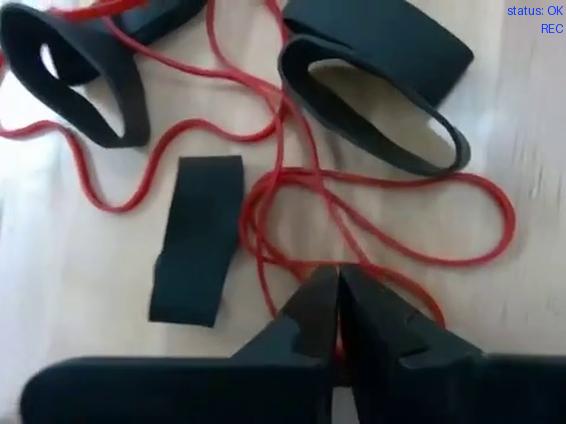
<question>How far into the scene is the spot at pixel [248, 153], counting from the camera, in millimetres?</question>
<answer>125 mm, roughly.</answer>
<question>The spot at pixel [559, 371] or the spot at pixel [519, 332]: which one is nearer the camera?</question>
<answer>the spot at pixel [559, 371]</answer>
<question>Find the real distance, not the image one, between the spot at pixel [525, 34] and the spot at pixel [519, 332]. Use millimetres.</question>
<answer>Best guess: 87 mm.</answer>
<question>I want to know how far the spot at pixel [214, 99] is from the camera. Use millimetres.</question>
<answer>About 130 mm from the camera.</answer>
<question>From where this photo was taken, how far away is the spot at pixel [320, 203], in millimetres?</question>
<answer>It's 118 mm away.</answer>
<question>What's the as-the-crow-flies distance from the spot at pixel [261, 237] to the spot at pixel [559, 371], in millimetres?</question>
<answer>It's about 92 mm.</answer>
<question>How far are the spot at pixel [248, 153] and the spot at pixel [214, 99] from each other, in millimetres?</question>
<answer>That's roughly 23 mm.</answer>
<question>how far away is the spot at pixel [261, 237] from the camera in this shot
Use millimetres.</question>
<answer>119 mm from the camera.</answer>
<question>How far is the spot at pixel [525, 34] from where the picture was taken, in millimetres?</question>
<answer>109 mm from the camera.</answer>
